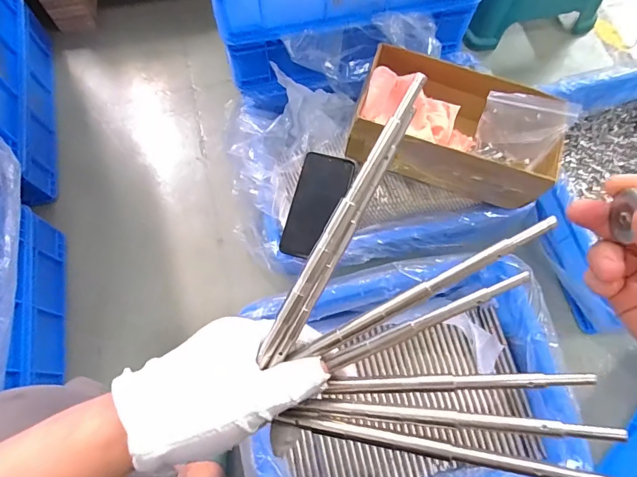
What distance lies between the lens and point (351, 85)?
0.698 meters

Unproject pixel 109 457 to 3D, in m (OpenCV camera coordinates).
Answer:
(-0.103, 0.108, 0.209)

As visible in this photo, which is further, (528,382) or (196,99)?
(196,99)

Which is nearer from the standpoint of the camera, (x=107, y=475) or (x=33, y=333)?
(x=107, y=475)

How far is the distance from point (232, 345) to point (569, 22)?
1.023 metres

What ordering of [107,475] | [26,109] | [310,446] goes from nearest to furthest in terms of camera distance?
1. [107,475]
2. [310,446]
3. [26,109]

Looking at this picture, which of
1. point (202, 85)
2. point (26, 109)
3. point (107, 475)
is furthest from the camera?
point (202, 85)

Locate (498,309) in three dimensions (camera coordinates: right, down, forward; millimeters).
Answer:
(273, 109, 646)

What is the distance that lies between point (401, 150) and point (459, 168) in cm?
8.4

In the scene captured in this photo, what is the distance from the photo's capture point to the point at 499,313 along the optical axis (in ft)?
2.115

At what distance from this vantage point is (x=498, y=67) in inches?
33.09

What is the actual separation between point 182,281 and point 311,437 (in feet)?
1.153

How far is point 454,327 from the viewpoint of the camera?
2.116 ft

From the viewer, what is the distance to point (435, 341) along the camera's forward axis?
2.098 ft

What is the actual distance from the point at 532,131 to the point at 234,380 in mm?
528

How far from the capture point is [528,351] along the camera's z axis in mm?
568

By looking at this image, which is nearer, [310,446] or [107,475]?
[107,475]

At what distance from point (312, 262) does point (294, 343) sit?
5.3 cm

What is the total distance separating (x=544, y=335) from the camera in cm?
56.1

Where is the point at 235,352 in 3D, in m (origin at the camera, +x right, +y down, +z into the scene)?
(-0.046, 0.063, 0.234)

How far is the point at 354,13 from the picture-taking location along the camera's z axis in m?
0.634

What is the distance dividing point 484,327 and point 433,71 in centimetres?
39.7

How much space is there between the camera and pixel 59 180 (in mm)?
822
